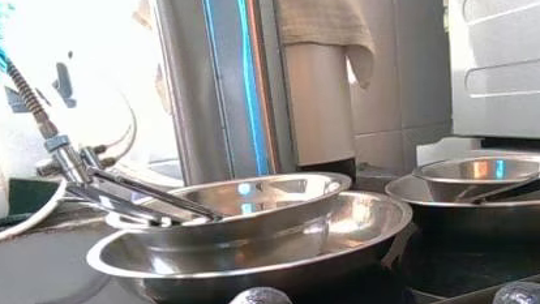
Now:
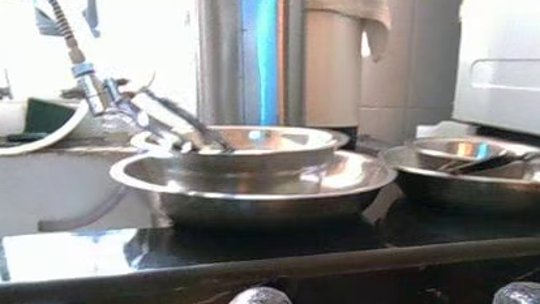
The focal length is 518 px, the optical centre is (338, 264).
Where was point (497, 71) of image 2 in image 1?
[494, 77]
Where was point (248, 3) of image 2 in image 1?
[220, 47]
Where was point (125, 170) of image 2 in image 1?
[103, 254]
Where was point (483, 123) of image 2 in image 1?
[487, 134]
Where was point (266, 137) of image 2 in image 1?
[258, 190]
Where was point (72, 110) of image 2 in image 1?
[55, 184]
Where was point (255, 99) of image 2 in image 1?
[241, 146]
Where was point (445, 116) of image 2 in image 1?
[445, 132]
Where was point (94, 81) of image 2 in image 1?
[69, 153]
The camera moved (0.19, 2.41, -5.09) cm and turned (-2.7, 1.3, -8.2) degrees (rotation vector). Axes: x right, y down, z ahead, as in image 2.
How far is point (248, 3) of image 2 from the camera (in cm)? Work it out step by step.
In image 1: (220, 47)
Lens distortion: small
Without the rotation = (220, 47) rotated by (2.7, -1.3, 8.2) degrees = (240, 1)
Shift in x = 240 - 248 = -8 px, too small to triangulate
Depth ≈ 49.9 cm
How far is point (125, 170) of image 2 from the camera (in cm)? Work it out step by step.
In image 1: (103, 254)
Lens distortion: small
Without the rotation = (103, 254) rotated by (2.7, -1.3, 8.2) degrees = (94, 195)
Shift in x = 94 - 125 = -31 px
Pixels from centre = 94 - 338 = -244 px
Depth = (focal length × move right - pixels from centre × move ahead) / shift = (518 × 0.19 - (-244) × (-5.09)) / (-31) = (98.42 - 1241.96) / (-31) = -1143.54 / (-31) = 36.9 cm
